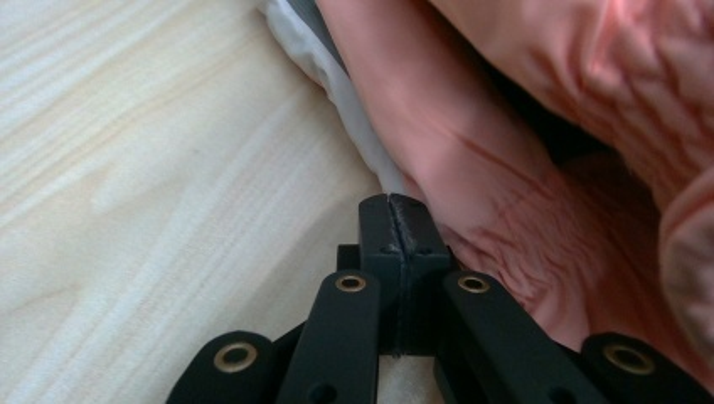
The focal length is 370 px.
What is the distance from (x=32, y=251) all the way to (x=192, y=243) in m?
0.04

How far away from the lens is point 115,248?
10.7 centimetres

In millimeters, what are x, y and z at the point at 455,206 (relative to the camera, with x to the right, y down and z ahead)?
(27, 1, 99)

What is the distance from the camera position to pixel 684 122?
2.69 inches

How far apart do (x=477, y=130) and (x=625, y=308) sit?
63 millimetres

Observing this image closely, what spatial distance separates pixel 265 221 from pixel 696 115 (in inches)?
4.23

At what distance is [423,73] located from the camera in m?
0.11

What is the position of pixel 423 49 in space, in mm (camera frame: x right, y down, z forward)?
(20, -45, 107)

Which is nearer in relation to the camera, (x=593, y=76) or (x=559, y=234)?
(x=593, y=76)

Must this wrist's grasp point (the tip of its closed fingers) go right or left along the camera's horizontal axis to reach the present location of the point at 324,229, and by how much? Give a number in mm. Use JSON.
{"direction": "left", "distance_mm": 21}

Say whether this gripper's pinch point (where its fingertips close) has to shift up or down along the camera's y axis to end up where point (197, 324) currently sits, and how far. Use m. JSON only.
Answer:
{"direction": "down", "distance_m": 0.028}

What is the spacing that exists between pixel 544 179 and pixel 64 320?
0.465ft

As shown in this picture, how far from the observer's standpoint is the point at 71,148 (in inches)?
4.62

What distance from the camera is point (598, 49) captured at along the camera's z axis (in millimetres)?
72

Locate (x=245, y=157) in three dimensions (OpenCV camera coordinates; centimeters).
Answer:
(-3.8, -1.5, 12.6)

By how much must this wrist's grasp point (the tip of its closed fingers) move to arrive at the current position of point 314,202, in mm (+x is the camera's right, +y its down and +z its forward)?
(-25, -6, 10)

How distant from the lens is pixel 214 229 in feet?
0.37

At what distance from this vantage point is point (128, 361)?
0.10 m

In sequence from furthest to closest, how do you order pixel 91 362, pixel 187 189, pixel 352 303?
pixel 187 189 > pixel 91 362 > pixel 352 303

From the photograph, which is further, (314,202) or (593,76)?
(314,202)

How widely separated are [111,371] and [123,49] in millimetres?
112

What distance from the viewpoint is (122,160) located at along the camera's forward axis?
118mm

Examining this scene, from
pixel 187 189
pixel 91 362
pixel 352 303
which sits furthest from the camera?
pixel 187 189

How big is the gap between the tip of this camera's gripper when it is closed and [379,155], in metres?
0.02

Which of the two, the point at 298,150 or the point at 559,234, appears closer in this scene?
the point at 559,234

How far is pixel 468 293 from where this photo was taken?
2.66 inches

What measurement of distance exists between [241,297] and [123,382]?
0.117ft
